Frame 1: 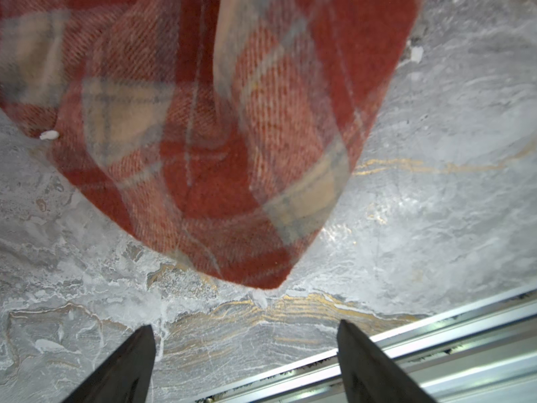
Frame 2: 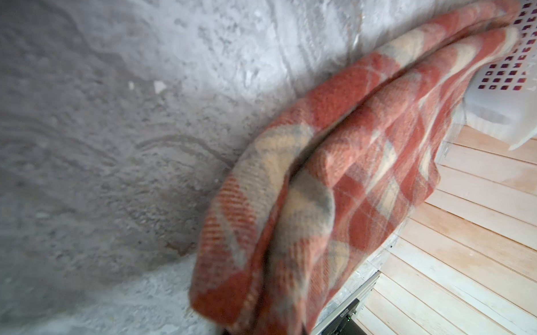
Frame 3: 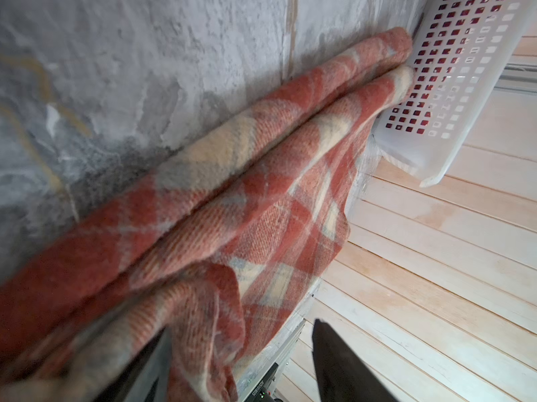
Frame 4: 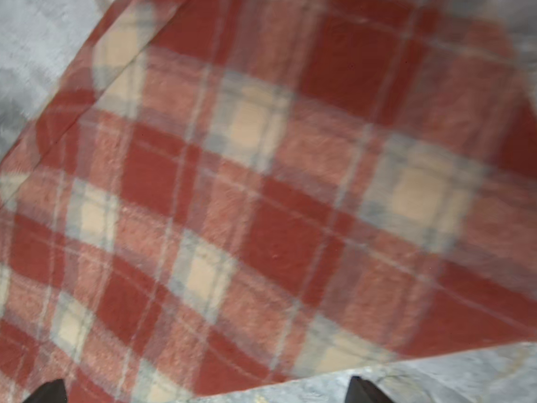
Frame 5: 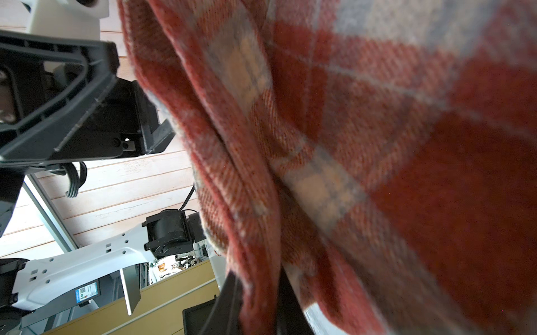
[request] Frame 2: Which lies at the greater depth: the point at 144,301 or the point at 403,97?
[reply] point at 403,97
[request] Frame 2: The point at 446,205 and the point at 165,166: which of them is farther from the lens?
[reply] point at 446,205
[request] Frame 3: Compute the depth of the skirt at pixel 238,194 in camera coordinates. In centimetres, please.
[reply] 9.4
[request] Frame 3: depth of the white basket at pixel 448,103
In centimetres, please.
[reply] 31.1
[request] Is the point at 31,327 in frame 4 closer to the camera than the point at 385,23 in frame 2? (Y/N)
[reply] N
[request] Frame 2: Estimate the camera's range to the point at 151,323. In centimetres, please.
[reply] 9.4
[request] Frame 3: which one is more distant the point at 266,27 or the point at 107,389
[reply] point at 266,27
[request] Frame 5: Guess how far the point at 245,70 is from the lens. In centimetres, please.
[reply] 7.4
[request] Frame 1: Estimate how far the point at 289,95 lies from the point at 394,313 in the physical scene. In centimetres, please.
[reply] 14.8
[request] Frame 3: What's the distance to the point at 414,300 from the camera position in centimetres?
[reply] 63.4
